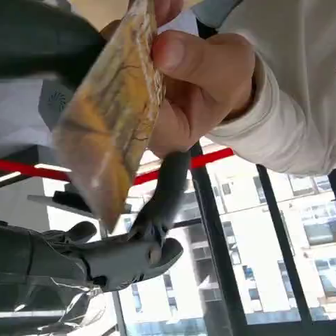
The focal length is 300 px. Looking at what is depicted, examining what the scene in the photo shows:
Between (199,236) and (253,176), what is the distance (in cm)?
90.8

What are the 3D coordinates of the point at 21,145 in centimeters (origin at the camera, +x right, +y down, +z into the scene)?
(-145.6, -21.9, 284.3)

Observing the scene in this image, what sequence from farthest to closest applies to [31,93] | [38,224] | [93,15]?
[38,224], [31,93], [93,15]

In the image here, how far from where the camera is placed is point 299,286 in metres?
3.021

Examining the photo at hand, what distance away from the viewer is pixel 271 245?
3.176 meters

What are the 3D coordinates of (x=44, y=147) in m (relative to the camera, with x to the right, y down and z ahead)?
(-1.298, -0.217, 3.042)

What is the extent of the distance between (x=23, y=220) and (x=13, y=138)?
0.855 m

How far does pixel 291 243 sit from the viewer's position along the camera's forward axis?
3.108m

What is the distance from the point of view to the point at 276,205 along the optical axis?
3195 millimetres

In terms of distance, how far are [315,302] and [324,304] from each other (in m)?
0.071

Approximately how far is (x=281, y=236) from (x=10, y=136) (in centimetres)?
275.2

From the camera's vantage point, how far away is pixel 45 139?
9.484 feet

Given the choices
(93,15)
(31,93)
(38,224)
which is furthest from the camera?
(38,224)

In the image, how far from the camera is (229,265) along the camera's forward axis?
3.221 m

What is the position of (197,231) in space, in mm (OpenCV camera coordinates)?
(328, 738, 3554)

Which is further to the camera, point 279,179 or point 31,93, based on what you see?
point 279,179

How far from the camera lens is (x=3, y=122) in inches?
89.61

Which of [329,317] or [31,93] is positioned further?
[329,317]

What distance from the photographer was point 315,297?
9.746ft

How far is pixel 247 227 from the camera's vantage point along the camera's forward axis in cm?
328.2

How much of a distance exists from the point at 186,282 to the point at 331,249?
1.503 meters

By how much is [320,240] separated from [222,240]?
893 millimetres
